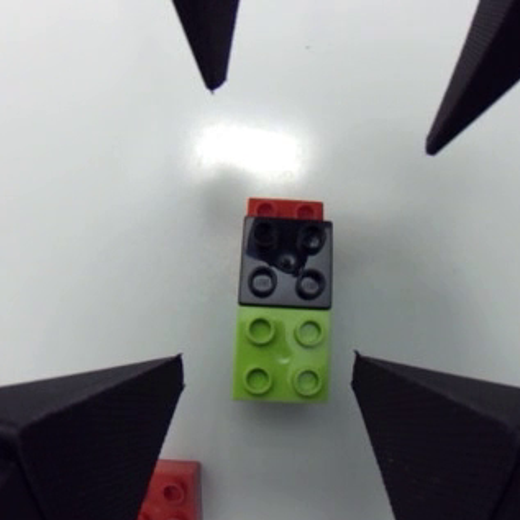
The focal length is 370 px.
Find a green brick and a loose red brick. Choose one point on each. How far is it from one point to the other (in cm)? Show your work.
Green brick: at (282, 355), depth ≈ 11.9 cm
Loose red brick: at (168, 499), depth ≈ 12.2 cm
Gap in the image plane ≈ 7.6 cm
Depth gap = 12.2 - 11.9 = 0.3 cm
Total distance = √(gap in the image plane² + depth gap²) = √(7.6² + 0.3²) = 7.6 cm
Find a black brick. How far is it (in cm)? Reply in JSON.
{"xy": [282, 261], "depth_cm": 12.6}
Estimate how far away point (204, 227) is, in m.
0.169
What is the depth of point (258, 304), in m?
0.122
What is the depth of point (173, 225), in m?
0.169
